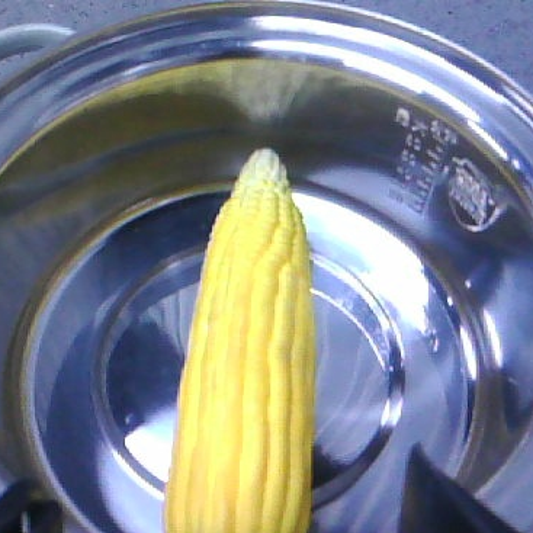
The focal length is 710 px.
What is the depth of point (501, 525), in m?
0.09
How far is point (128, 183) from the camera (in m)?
0.31
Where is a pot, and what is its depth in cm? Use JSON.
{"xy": [34, 279], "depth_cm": 28.9}
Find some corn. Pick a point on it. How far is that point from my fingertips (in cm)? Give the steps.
Where the fingertips would meet: at (229, 527), depth: about 11.7 cm
Corn: at (237, 493), depth: about 21.8 cm
Forward = object depth - fingertip depth = 21.8 - 11.7 = 10.1 cm
Right of the fingertips: about 0.5 cm
Down from the fingertips: about 1.7 cm
Straight-line distance = sqrt(forward^2 + right^2 + down^2) = sqrt(10.1^2 + 0.5^2 + 1.7^2) = 10.3 cm
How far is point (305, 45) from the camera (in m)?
0.27
